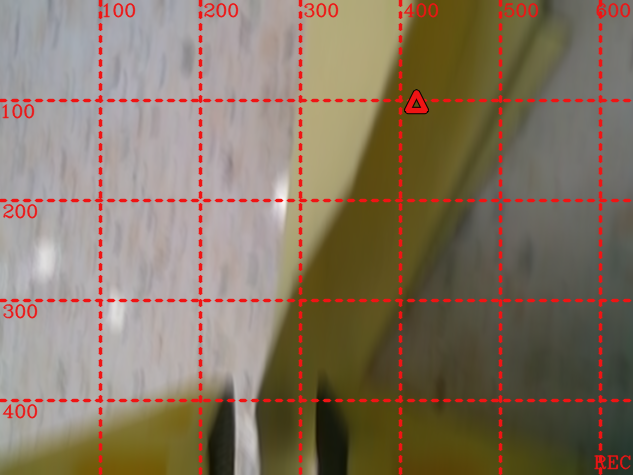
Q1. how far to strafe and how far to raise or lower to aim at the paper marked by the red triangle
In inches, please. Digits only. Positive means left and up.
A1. [-0.8, 1.9]

